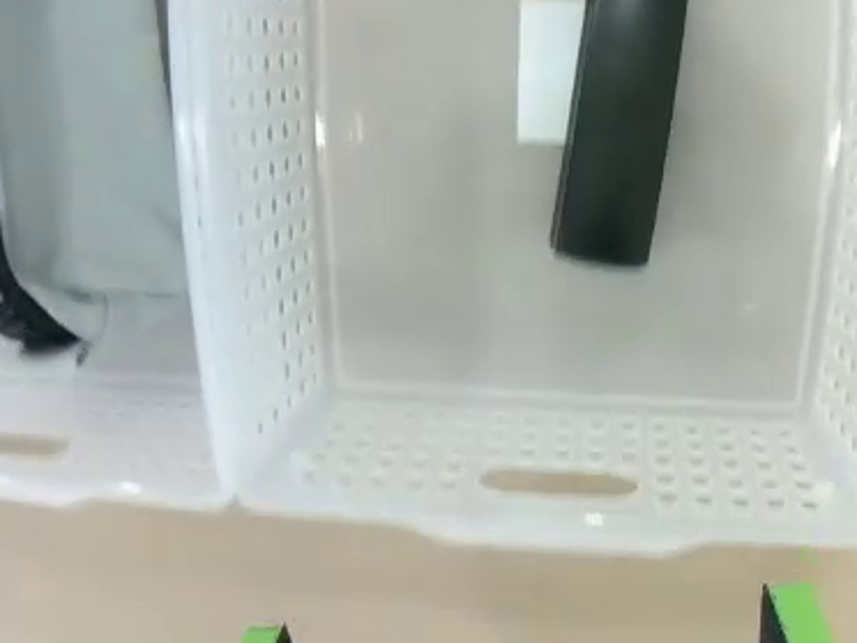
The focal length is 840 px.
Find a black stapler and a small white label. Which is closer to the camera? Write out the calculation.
Black stapler: at (623, 86), depth ≈ 22.6 cm
Small white label: at (547, 67), depth ≈ 27.3 cm
Comparison: 22.6 < 27.3
Answer: black stapler
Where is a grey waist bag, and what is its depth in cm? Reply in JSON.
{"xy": [72, 58], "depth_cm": 26.0}
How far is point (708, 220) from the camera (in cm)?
28.5
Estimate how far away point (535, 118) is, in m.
0.280
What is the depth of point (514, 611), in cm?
36.5
